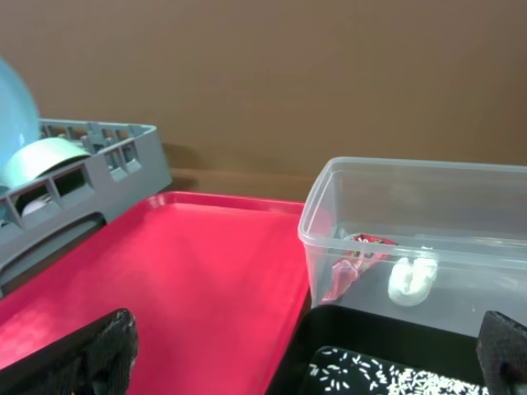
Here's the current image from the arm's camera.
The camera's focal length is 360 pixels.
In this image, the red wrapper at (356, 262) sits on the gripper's right.
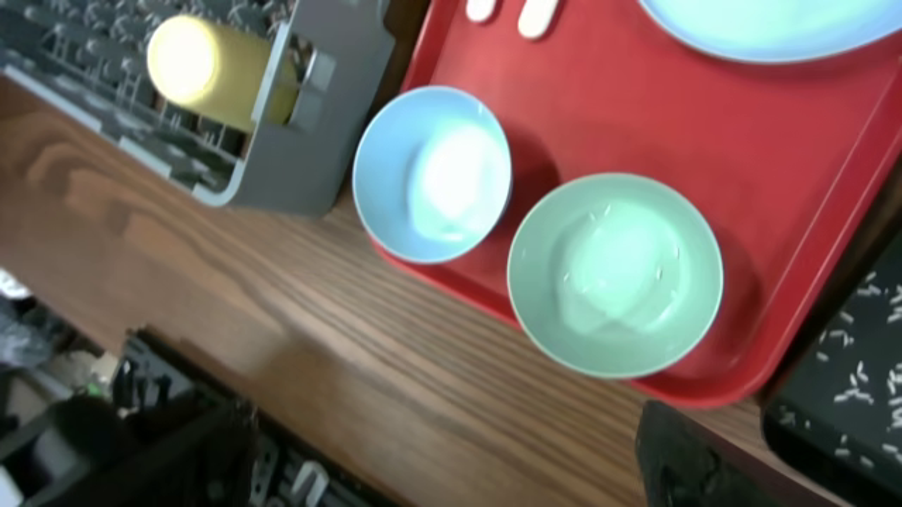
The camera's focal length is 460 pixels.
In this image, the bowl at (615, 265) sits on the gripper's right.
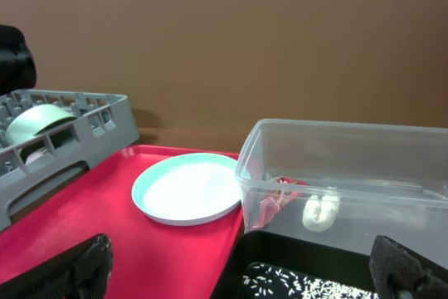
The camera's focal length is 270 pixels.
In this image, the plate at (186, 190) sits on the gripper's left.
